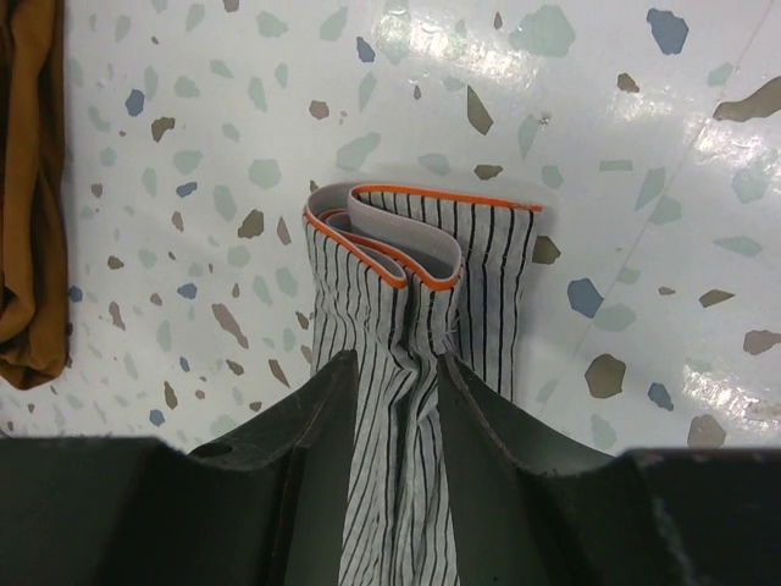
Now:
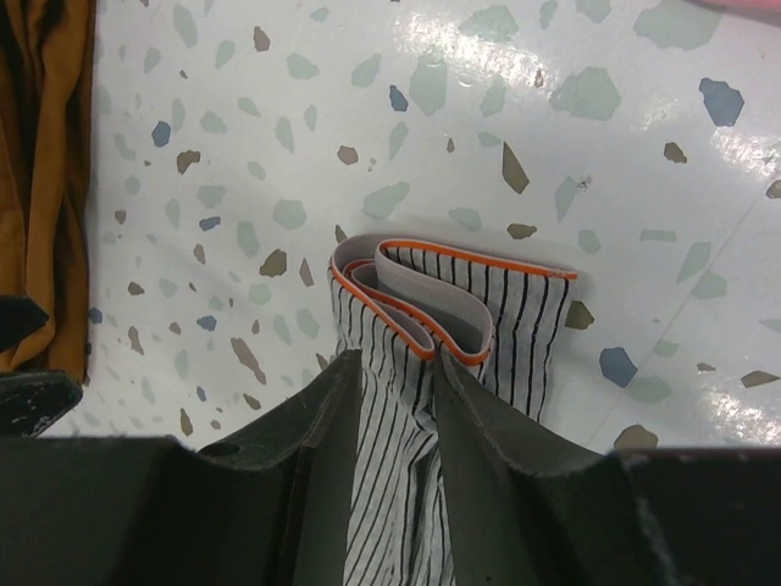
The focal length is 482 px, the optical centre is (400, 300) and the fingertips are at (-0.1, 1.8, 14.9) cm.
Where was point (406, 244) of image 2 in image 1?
[378, 188]
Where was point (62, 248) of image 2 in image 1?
[39, 225]
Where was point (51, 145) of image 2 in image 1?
[24, 119]
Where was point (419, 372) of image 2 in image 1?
[392, 301]
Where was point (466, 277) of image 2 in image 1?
[436, 214]
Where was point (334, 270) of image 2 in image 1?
[309, 215]
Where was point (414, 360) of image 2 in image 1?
[387, 290]
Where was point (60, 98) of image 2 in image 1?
[31, 70]
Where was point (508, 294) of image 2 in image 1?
[476, 228]
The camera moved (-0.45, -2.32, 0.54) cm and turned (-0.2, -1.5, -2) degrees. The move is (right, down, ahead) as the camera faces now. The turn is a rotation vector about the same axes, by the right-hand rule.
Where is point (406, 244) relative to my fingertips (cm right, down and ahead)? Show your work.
Match in image 1: (378, 188)
Lens distortion: small
Without the rotation = (378, 188) rotated by (0.2, 1.5, 2) degrees = (395, 186)
Parallax in y = 186 - 244 = -58 px
Pixels from centre = 186 - 300 = -114 px
Depth = (focal length * move down - pixels from centre * move ahead) / parallax = (482 * (-2.32) - (-114) * 0.54) / (-58) = (-1118.24 - (-61.56)) / (-58) = -1056.68 / (-58) = 18.2 cm
Right of the camera = (x - centre x) * depth / focal length = (406 - 400) * 18.2 / 482 = 0.2 cm
Down from the camera = (y - centre y) * depth / focal length = (244 - 300) * 18.2 / 482 = -2.1 cm
From the fingertips = (right, down, depth) - fingertips = (0.2, -2.1, 18.2) - (-0.1, 1.8, 14.9) = (0.3, -3.9, 3.3) cm
Between the fingers? no
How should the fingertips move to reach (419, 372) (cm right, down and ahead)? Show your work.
Match in image 1: (392, 301)
Lens distortion: small
Without the rotation = (392, 301) rotated by (0.2, 1.5, 2) degrees = (405, 299)
Parallax in y = 299 - 372 = -73 px
Pixels from centre = 299 - 300 = -1 px
Depth = (focal length * move down - pixels from centre * move ahead) / parallax = (482 * (-2.32) - (-1) * 0.54) / (-73) = (-1118.24 - (-0.54)) / (-73) = -1117.7 / (-73) = 15.3 cm
Right of the camera = (x - centre x) * depth / focal length = (419 - 400) * 15.3 / 482 = 0.6 cm
Down from the camera = (y - centre y) * depth / focal length = (372 - 300) * 15.3 / 482 = 2.3 cm
From the fingertips = (right, down, depth) - fingertips = (0.6, 2.3, 15.3) - (-0.1, 1.8, 14.9) = (0.7, 0.5, 0.4) cm
Between the fingers? yes
